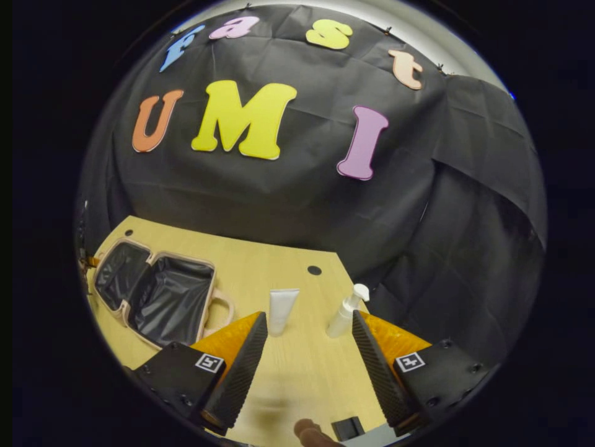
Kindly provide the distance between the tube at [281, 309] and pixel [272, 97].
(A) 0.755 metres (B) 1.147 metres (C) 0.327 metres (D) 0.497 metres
A
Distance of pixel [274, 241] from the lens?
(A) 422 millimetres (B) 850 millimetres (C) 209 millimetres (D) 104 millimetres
B
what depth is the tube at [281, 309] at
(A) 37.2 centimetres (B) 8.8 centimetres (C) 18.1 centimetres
A
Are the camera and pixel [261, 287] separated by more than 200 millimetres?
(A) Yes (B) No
A
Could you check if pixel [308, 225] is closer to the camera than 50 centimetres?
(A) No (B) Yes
A
